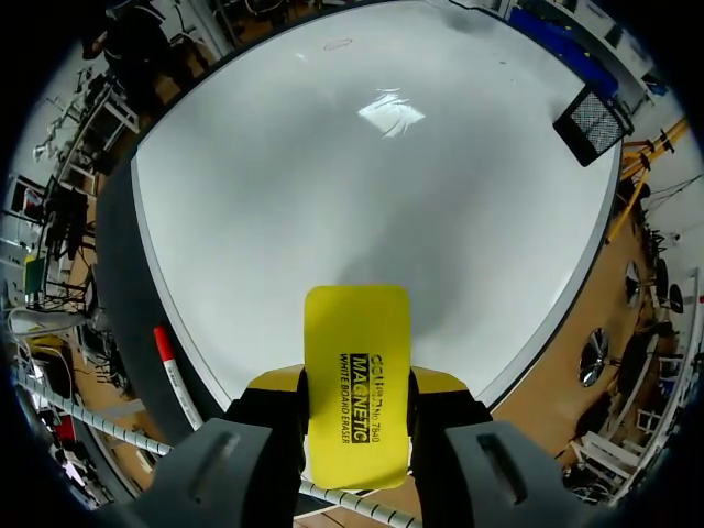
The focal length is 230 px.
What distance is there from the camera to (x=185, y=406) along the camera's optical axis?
158 millimetres

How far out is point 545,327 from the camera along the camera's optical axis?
0.150 meters

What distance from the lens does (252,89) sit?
0.696 feet

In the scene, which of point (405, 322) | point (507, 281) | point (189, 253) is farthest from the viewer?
point (189, 253)

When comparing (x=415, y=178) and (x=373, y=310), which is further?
(x=415, y=178)

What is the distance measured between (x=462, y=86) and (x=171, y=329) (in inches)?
16.70

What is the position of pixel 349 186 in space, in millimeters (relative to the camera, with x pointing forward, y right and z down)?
(178, -7, -67)

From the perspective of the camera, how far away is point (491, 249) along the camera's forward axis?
0.535 feet

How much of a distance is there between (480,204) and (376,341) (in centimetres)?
14.7

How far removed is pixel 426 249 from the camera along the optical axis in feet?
0.547

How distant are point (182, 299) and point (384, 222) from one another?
0.661 ft

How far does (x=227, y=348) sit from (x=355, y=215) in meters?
0.154

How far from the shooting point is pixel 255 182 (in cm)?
18.7

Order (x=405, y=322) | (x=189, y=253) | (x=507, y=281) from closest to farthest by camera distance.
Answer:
(x=405, y=322) < (x=507, y=281) < (x=189, y=253)

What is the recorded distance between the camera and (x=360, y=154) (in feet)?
0.598

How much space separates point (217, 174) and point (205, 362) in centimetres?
18.5

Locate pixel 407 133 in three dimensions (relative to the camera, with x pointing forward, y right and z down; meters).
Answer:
(0.183, 0.045, -0.124)

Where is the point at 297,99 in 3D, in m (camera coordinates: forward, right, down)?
(0.200, -0.067, -0.188)

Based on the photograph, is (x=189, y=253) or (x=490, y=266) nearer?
(x=490, y=266)

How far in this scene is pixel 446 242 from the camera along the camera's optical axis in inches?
6.55

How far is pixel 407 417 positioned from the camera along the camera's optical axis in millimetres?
84

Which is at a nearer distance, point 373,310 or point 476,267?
point 373,310

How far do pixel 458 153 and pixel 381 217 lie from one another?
0.098 metres
